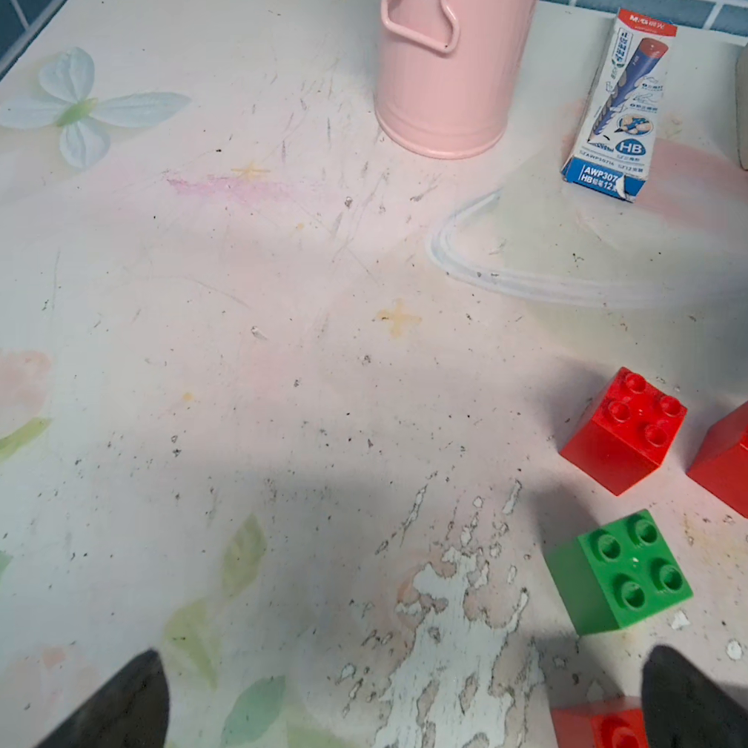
<question>Which edge of the image, left or right, is the gripper closer to than the green square is?</question>
<answer>Left</answer>
<question>If the green square were pushed to the right in the image, would it end up nearer the photo's centre?</question>
<answer>No</answer>
